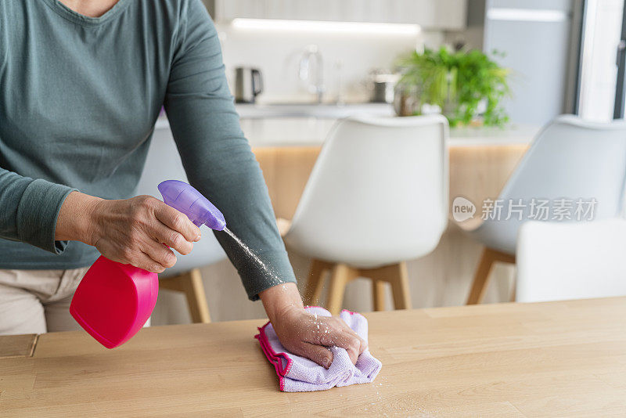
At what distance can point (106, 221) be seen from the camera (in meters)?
0.66

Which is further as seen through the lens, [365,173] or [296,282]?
[365,173]

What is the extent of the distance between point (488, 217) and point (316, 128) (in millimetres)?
689

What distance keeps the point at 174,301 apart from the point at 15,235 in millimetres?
1233

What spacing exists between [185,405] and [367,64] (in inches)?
163

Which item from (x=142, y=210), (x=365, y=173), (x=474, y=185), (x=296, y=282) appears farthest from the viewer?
(x=474, y=185)

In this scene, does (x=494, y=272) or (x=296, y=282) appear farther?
(x=494, y=272)

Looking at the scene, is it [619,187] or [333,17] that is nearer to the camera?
[619,187]

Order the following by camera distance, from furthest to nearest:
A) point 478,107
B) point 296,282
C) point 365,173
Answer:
point 478,107 → point 365,173 → point 296,282

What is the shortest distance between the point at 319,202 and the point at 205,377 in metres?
0.96

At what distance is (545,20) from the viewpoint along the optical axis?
13.6ft

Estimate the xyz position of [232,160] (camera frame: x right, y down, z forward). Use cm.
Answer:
(-12, -7, 91)

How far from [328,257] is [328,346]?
94 centimetres

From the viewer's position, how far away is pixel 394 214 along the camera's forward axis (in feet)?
5.55

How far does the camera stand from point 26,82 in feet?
2.85

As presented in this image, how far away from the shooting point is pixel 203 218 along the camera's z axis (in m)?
0.63

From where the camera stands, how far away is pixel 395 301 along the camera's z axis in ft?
6.00

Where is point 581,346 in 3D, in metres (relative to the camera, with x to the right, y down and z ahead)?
(0.37, 0.19, 0.85)

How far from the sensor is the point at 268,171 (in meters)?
1.85

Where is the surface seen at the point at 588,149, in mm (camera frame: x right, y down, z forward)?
(804, -172, 1802)

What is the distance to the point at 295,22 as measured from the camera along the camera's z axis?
14.1ft

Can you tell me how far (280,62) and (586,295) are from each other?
135 inches

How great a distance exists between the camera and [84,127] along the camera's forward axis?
937mm
